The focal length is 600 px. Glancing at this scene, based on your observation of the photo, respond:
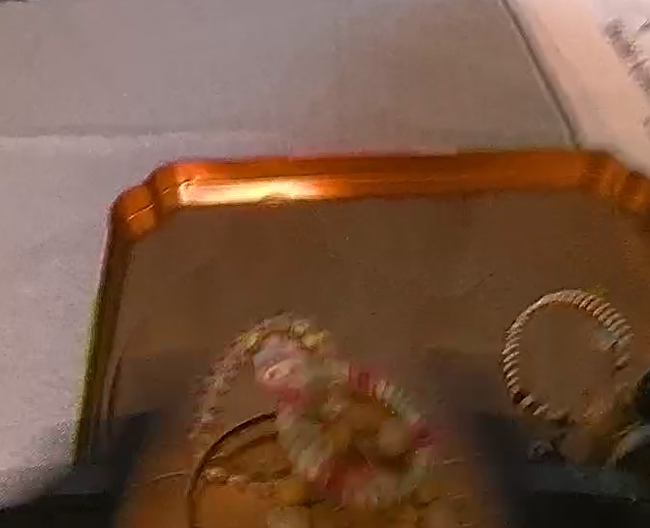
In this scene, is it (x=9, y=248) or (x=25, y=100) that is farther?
(x=25, y=100)

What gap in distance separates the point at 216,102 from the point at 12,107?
0.412ft

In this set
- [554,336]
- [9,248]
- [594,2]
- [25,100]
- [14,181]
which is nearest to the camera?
[554,336]

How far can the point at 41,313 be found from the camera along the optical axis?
225 millimetres

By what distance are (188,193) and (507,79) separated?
19.2cm

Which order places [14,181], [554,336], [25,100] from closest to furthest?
1. [554,336]
2. [14,181]
3. [25,100]

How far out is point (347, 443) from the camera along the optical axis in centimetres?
18.2

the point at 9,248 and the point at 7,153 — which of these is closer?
the point at 9,248

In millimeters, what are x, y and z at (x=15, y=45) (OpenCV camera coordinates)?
(-211, -145, 347)

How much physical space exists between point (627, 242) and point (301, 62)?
0.660 feet

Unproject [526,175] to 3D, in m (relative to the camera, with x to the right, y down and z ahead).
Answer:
(0.093, -0.040, 0.264)

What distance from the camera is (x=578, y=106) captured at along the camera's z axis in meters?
0.307

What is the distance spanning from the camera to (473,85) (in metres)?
0.317

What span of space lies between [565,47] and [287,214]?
224 millimetres

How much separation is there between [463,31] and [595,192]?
14.9cm

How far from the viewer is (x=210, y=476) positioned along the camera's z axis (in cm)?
18.8

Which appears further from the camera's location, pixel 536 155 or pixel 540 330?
pixel 536 155

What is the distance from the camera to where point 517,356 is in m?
0.216

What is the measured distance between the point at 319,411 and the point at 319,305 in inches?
1.85

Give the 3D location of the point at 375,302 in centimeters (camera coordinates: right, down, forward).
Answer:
(2.0, 1.5, 23.1)

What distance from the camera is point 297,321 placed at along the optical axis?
0.225 metres

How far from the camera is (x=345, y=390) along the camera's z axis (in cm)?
20.2

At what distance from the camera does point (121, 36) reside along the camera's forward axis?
0.348 meters
